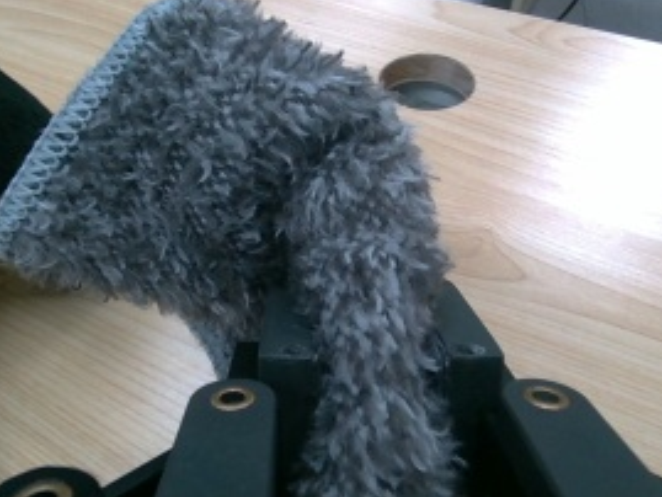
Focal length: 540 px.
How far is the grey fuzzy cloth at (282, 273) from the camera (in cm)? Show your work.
Actual size ≈ 8.6 cm
Endpoints: (91, 74), (454, 451)
Apparent size = √((454 − 91)² + (451 − 74)²) = 523 px
Distance from the camera = focal length × actual size ÷ apparent size = 540 × 8.6 ÷ 523 = 8.9 cm
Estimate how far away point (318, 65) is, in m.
0.089
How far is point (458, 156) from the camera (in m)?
0.244
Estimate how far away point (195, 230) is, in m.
0.094
